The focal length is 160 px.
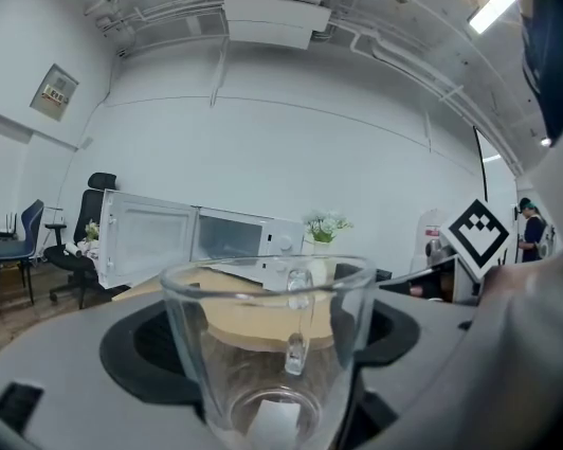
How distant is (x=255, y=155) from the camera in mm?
1327

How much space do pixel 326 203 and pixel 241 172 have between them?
808mm

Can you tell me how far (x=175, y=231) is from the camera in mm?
514

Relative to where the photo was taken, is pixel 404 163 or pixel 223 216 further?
pixel 404 163

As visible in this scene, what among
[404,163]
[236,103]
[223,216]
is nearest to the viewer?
[223,216]

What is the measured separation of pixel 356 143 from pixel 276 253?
150.0 cm

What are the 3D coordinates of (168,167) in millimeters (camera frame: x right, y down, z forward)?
(-1062, -526, 1232)

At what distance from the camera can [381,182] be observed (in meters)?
1.462

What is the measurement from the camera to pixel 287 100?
1340 millimetres

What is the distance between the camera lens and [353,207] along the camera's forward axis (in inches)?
56.59

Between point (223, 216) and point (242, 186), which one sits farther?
point (242, 186)

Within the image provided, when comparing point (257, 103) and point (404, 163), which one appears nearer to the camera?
point (257, 103)

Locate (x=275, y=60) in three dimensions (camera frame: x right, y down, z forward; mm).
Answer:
(-26, -1904, 1307)

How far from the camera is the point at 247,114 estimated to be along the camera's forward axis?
4.282ft

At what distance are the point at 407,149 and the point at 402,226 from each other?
894 mm

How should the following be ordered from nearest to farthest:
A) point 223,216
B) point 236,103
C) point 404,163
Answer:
1. point 223,216
2. point 236,103
3. point 404,163

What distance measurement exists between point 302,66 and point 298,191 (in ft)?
5.061

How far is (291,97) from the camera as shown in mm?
1344

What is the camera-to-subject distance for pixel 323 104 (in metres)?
1.379

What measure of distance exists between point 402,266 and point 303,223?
66.36 inches

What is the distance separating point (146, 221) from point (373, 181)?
174.7 centimetres

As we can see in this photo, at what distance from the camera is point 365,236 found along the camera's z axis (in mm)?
1461

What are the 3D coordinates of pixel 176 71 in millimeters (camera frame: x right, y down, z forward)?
(-1262, -1859, 1176)
